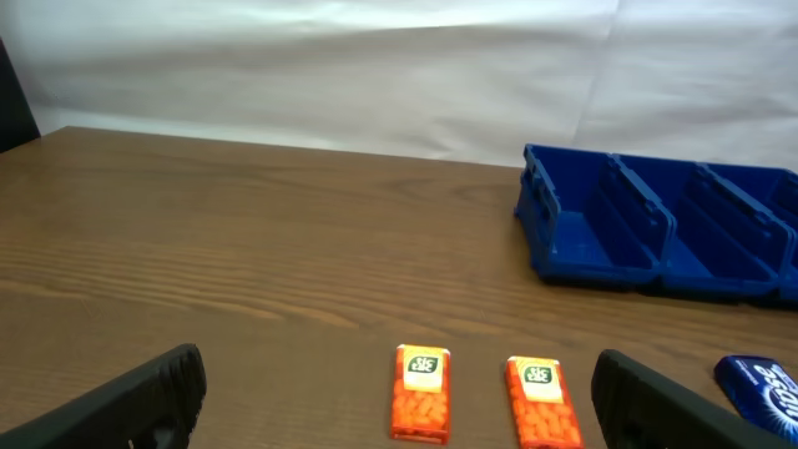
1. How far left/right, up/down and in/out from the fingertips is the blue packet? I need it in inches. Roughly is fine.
Right: 10 inches, down: 6 inches and forward: 5 inches
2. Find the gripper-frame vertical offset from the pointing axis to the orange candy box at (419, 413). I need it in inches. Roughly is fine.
Down: 6 inches
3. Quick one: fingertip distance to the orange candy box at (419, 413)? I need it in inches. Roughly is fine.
7 inches
